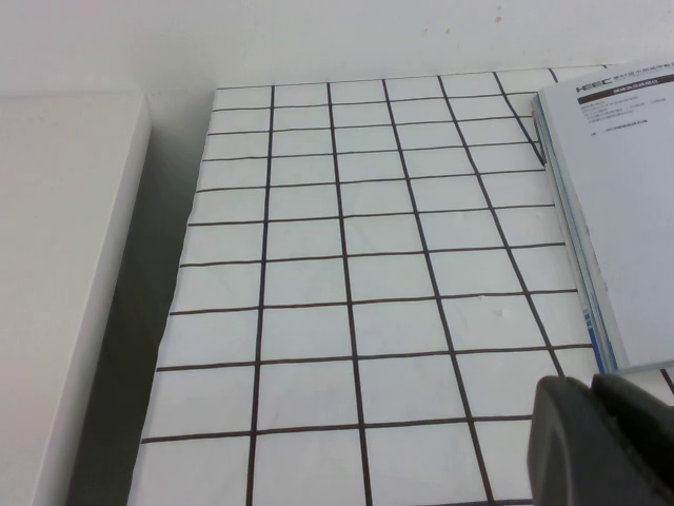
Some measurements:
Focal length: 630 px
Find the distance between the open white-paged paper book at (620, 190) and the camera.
425 mm
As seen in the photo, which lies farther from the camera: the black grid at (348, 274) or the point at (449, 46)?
The point at (449, 46)
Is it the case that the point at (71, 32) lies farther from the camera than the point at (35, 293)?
Yes
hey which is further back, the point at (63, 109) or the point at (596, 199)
The point at (63, 109)
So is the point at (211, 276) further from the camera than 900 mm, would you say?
No
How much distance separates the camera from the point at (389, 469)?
280 mm
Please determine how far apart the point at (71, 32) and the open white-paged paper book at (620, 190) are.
453 mm
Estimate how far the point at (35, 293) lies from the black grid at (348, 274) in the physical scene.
190 mm
